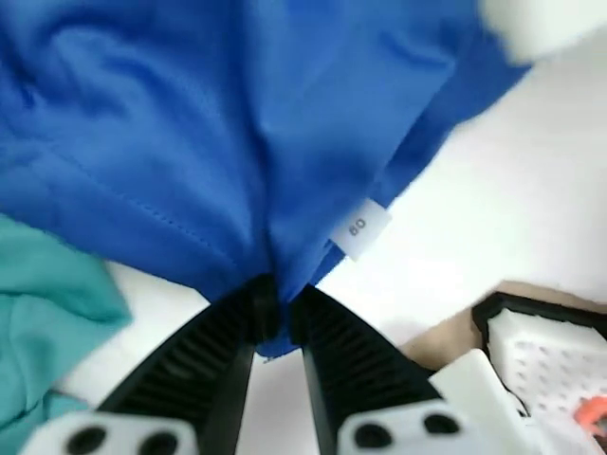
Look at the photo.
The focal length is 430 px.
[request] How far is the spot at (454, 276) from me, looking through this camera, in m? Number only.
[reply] 0.181
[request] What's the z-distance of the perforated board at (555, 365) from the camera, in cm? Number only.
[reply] 18.4
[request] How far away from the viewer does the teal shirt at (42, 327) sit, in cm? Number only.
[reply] 16.7
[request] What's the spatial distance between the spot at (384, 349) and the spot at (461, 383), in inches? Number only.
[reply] 3.7
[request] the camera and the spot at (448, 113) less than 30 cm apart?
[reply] Yes.
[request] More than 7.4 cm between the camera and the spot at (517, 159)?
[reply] Yes.
